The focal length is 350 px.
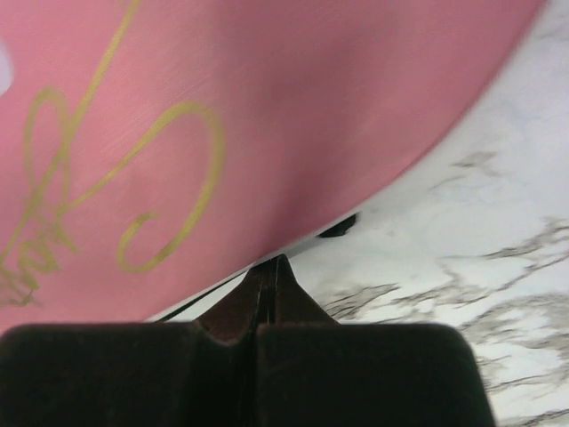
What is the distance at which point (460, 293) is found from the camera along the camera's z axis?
0.163 m

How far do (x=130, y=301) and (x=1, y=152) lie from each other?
0.079 metres

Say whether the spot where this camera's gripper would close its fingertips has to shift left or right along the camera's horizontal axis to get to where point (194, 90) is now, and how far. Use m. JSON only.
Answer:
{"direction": "left", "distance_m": 0.023}

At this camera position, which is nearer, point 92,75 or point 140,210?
point 92,75

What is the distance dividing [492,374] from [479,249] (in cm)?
10.3

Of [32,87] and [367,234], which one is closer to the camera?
[32,87]

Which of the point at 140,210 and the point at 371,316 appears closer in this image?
the point at 140,210

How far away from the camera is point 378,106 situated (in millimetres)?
110

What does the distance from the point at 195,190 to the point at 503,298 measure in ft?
0.489

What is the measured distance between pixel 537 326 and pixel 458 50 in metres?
0.149

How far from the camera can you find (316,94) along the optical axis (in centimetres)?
10.7

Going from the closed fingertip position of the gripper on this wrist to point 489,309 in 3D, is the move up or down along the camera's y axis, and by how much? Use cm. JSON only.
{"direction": "down", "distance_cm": 2.6}

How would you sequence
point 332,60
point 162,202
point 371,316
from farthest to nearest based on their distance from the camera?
point 371,316, point 162,202, point 332,60

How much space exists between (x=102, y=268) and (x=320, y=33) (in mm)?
131

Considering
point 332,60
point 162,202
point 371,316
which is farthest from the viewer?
point 371,316

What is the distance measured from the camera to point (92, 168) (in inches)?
5.03

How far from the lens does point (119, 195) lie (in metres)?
0.133

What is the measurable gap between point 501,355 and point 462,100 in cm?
15.3

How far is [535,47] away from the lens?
0.332 ft

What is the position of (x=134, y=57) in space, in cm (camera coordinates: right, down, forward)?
(-4.6, -4.8, 10.5)

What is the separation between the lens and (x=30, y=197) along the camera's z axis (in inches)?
5.40

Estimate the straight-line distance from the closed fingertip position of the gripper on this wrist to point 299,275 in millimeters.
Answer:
18

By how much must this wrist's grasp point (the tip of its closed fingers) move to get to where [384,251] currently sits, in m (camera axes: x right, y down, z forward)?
(0.048, -0.004, 0.001)

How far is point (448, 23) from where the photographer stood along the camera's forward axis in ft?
0.315

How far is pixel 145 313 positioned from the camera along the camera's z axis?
6.55 inches

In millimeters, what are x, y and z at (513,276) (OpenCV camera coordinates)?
(102, 27, 155)

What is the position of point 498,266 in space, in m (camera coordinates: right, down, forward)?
(0.093, 0.022, 0.152)
